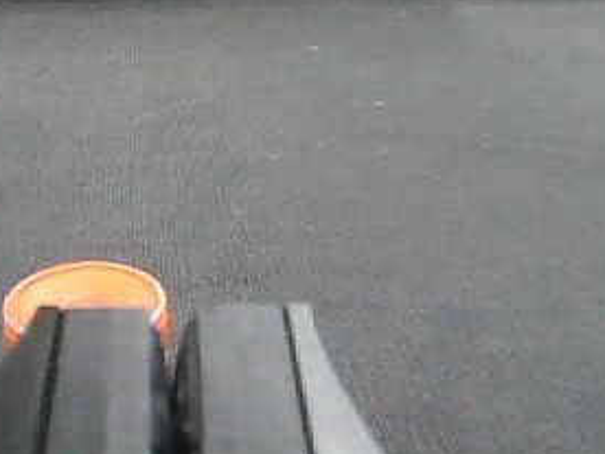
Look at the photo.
Query: Depth of pixel (174,409) from the viewer?
Result: about 9.5cm
Query: I need the actual distance from pixel (301,286) to pixel (378,161), not the on-screen one.
Result: about 14.1cm
Query: Could you estimate how far pixel (51,319) is from the camera?
Result: about 10.3cm
